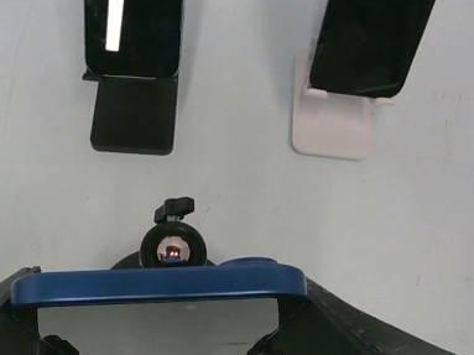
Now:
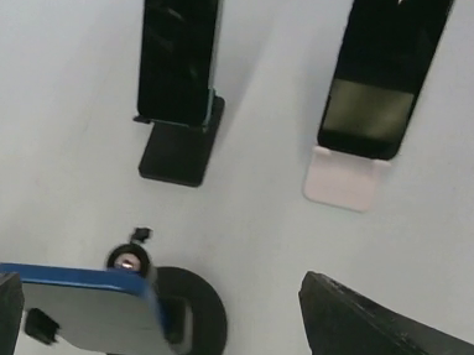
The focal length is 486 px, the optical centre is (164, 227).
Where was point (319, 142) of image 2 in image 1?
[313, 85]
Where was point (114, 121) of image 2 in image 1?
[45, 83]
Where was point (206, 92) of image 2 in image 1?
[177, 36]
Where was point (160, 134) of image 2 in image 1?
[108, 93]
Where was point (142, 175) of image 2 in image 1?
[97, 147]
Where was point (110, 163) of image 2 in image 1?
[51, 137]
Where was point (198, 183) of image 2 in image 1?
[168, 149]
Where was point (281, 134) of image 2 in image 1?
[251, 79]
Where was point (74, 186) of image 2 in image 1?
[10, 171]
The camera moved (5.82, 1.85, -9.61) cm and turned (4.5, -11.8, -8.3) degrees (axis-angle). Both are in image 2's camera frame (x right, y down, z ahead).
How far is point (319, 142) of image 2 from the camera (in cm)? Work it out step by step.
Same point in image 1: (313, 85)
Lens distortion: small
Corrected for the turn = (313, 85) rotated by (-4.5, 11.8, 8.3) degrees = (446, 146)
Disparity in x = 446 - 319 = 127 px
Pixels from centre = 446 - 164 = 282 px
Depth = (focal length * move right - pixels from centre * move ahead) / disparity = (486 * 5.82 - 282 * (-9.61)) / 127 = (2828.52 - (-2710.02)) / 127 = 5538.54 / 127 = 43.6 cm
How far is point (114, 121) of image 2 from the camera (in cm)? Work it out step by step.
Same point in image 1: (45, 83)
Lens distortion: small
Corrected for the turn = (45, 83) rotated by (-4.5, 11.8, 8.3) degrees = (167, 119)
Disparity in x = 167 - 114 = 53 px
Pixels from centre = 167 - 164 = 3 px
Depth = (focal length * move right - pixels from centre * move ahead) / disparity = (486 * 5.82 - 3 * (-9.61)) / 53 = (2828.52 - (-28.83)) / 53 = 2857.35 / 53 = 53.9 cm
